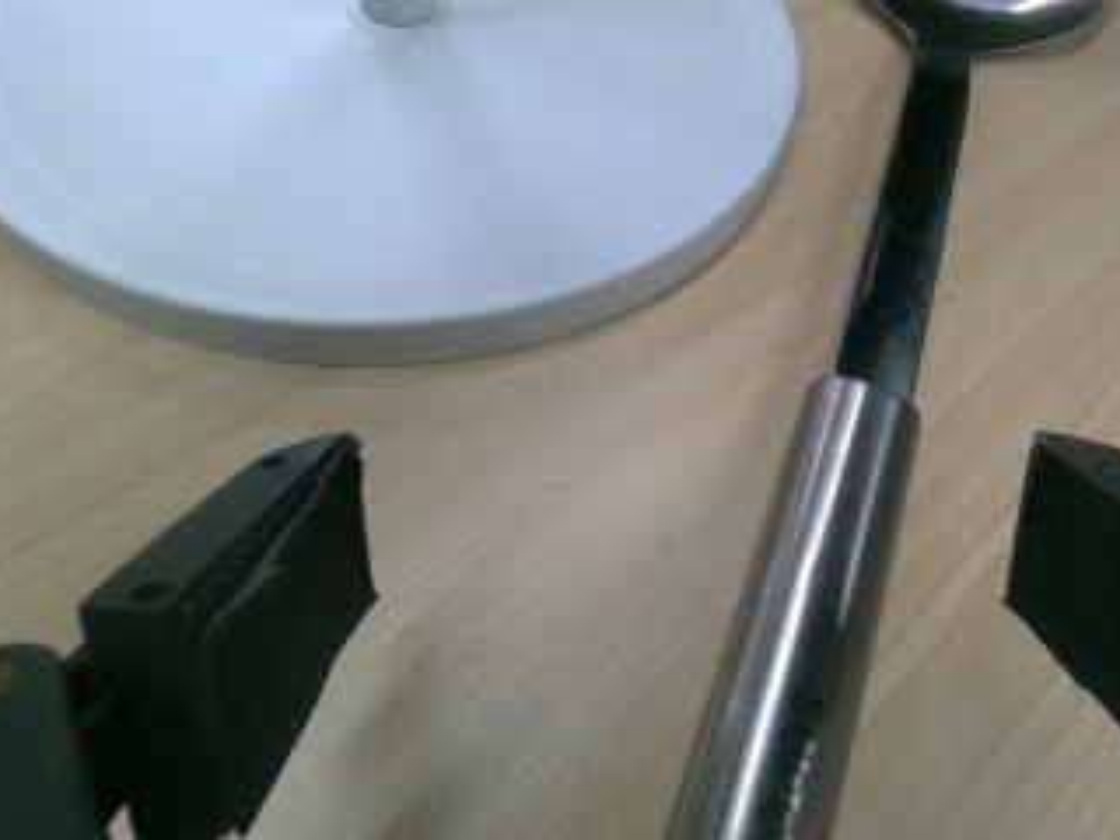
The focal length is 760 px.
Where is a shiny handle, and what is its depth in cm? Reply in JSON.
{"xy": [764, 778], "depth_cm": 11.1}
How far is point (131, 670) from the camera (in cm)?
6.0
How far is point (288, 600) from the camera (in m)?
0.074
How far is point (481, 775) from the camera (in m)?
0.116
